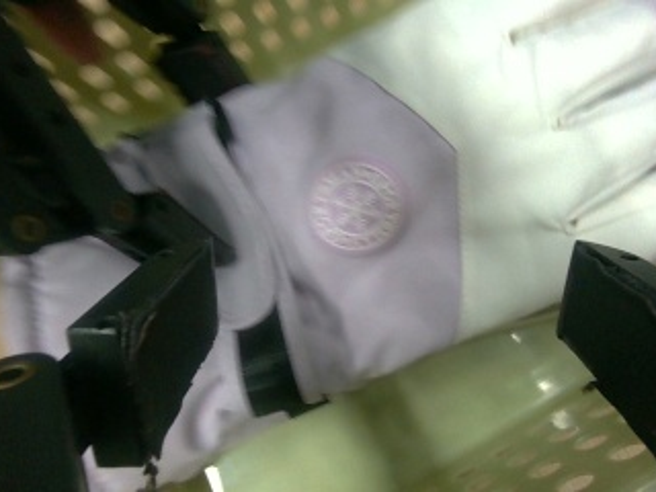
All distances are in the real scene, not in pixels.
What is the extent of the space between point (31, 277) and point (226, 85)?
8.8cm

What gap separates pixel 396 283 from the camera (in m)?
0.139

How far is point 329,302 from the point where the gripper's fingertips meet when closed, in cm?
3.1

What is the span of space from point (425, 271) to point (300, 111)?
6.4cm

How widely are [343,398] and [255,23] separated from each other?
0.163m

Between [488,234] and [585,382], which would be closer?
[488,234]

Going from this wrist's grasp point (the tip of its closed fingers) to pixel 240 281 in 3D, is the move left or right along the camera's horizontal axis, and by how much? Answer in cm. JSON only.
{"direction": "left", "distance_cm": 4.0}

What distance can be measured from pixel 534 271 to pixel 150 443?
12.0cm

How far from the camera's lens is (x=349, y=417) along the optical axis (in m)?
0.169

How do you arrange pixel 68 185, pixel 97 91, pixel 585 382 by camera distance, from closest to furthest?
pixel 68 185 < pixel 585 382 < pixel 97 91

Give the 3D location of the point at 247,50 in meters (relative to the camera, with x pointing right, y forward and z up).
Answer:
(-0.037, 0.205, 0.090)

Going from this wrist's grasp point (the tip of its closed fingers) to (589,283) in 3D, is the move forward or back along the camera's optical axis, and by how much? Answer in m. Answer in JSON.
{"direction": "back", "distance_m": 0.029}

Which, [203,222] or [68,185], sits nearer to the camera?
[68,185]

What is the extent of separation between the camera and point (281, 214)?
140mm

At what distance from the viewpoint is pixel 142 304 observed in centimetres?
6.8

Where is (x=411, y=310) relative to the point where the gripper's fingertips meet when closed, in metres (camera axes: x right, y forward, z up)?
(0.013, 0.027, -0.014)

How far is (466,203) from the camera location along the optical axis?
139 millimetres

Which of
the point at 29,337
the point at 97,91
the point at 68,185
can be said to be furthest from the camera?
the point at 97,91

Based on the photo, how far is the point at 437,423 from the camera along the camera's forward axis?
16.8cm

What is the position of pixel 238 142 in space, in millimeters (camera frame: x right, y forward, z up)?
(-28, 142, 33)

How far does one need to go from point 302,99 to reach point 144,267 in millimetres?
83

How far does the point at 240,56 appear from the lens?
20.6 cm

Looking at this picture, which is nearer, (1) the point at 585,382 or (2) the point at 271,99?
(2) the point at 271,99

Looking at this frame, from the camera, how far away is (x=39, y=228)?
0.093m

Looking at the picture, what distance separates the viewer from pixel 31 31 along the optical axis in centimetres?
16.2

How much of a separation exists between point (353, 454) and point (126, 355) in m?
0.126

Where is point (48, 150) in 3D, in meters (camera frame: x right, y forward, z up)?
(-0.058, 0.094, 0.020)
